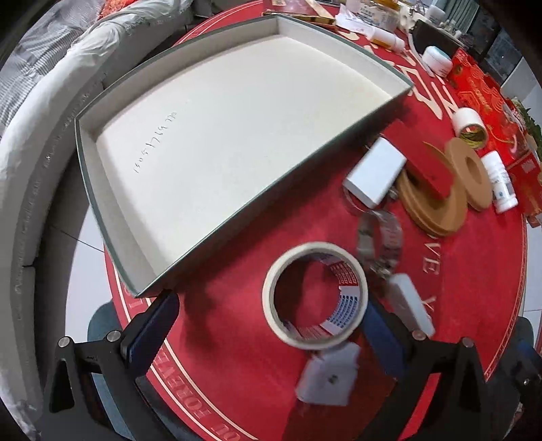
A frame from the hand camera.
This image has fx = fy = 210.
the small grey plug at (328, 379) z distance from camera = 4 inches
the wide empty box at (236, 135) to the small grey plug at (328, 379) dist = 7 inches
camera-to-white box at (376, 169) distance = 4 inches
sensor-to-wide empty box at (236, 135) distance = 6 inches
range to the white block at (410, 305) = 4 inches
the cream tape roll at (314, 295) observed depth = 5 inches
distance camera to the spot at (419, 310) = 4 inches
